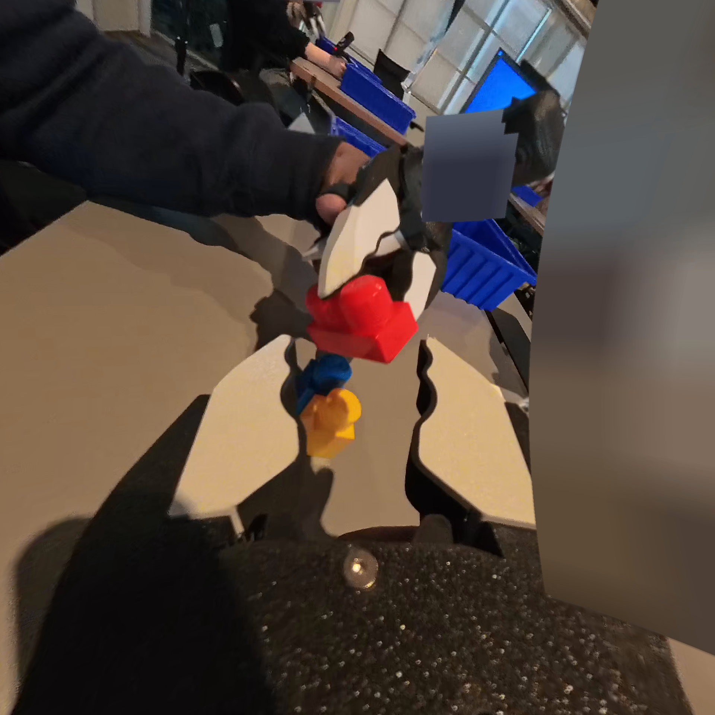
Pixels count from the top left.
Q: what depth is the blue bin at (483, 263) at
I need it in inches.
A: about 20.4 inches
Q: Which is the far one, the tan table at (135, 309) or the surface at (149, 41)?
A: the surface at (149, 41)
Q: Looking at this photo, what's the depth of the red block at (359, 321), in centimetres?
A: about 15.3 centimetres
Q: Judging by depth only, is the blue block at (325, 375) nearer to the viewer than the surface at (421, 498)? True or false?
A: false
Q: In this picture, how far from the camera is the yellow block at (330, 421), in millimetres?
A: about 201 millimetres
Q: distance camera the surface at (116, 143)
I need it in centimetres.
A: about 24.5 centimetres
